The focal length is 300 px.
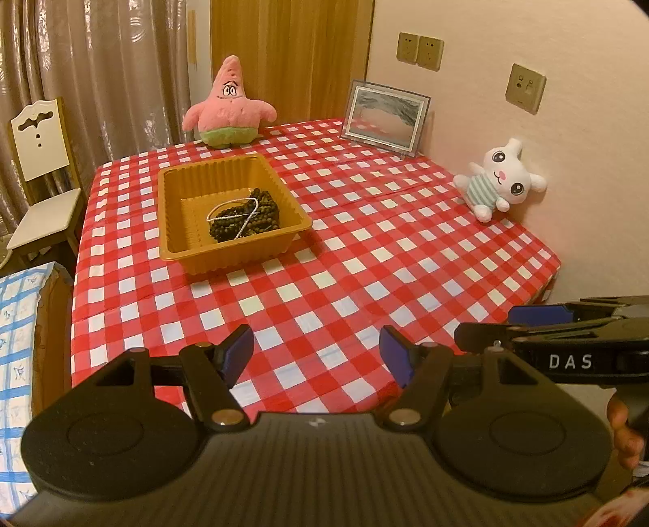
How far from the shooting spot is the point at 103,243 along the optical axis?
1.447 ft

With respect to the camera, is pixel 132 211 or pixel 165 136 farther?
pixel 165 136

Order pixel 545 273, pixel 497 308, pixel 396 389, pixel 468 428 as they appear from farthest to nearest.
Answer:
1. pixel 545 273
2. pixel 497 308
3. pixel 396 389
4. pixel 468 428

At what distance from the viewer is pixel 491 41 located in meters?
0.458

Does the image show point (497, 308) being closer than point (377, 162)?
Yes

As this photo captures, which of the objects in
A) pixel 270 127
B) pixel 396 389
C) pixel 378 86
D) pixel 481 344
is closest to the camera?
pixel 481 344

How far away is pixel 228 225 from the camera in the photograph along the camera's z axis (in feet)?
1.496

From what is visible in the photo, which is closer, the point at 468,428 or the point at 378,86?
the point at 468,428

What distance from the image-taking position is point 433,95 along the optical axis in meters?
0.676

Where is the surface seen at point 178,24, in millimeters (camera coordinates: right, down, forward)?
(-682, -1146, 1043)

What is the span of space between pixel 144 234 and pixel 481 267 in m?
0.584

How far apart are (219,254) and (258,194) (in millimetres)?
200

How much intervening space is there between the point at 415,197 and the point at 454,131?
0.248 metres

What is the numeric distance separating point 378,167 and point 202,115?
459mm

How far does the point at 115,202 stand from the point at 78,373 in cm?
39.3

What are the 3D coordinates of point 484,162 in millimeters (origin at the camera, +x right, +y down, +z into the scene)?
(348, -195, 537)

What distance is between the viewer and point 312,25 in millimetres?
689

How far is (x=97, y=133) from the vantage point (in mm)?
1202

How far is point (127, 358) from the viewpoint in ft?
0.264

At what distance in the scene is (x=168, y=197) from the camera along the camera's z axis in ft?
1.549

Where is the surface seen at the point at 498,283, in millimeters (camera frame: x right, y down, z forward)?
(300, 44, 432)

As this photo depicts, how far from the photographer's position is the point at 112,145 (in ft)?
4.247

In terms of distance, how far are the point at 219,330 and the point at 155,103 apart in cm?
147.9
